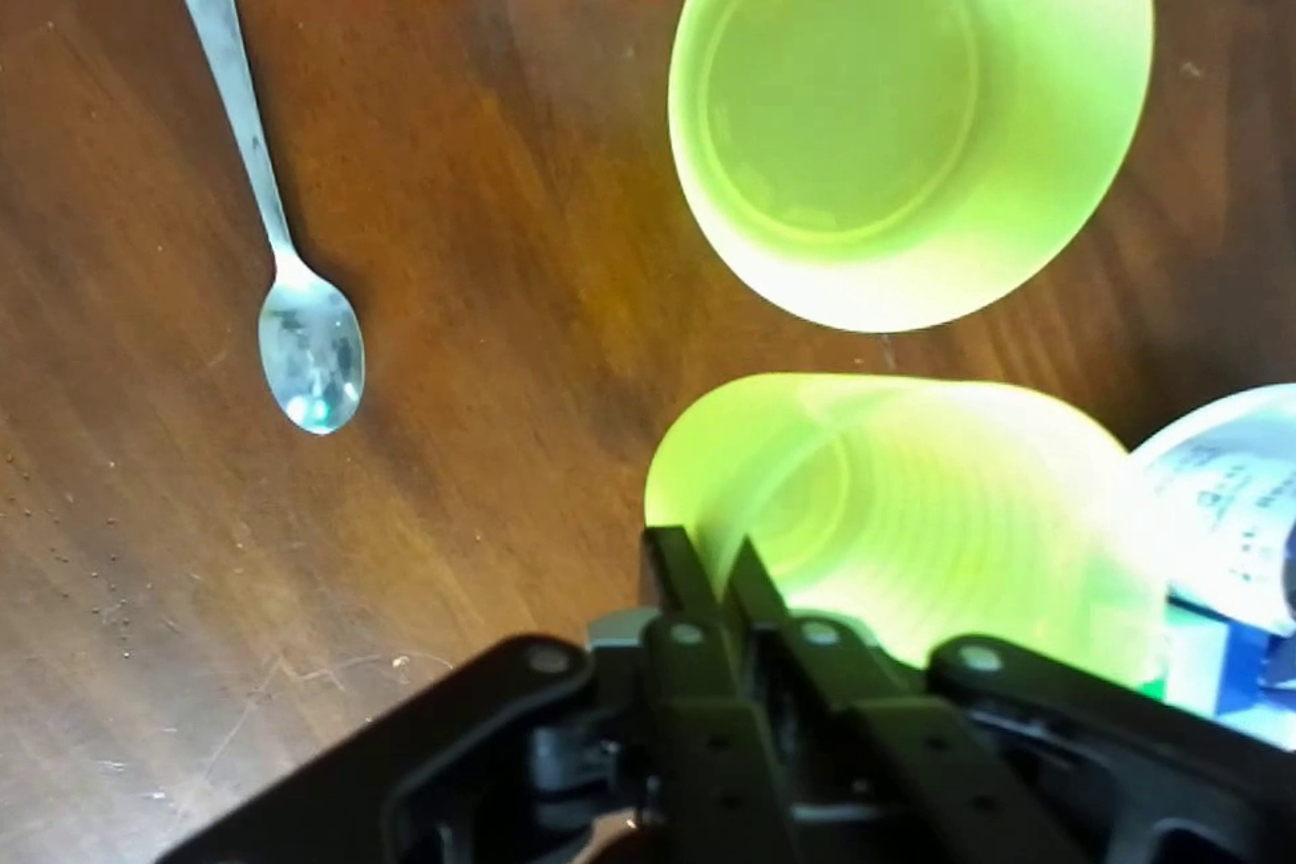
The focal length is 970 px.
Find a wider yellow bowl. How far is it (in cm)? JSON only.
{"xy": [903, 130], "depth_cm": 28.2}
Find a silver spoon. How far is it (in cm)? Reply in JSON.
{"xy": [307, 323], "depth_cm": 27.2}
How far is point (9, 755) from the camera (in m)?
0.326
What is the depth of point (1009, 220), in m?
0.265
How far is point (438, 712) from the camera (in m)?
0.109
